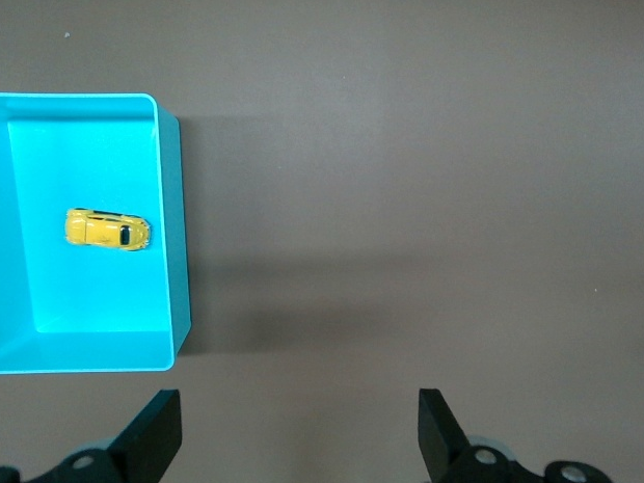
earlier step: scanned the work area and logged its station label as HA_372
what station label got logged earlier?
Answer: it was HA_372
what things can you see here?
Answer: a bright blue bin, a small yellow toy car and two black gripper fingers on a grey surface.
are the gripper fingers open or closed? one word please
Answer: open
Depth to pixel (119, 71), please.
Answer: 20.1 in.
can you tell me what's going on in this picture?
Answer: a robot gripper is above a grey surface, with a yellow toy car lying in a blue bin off to the left.
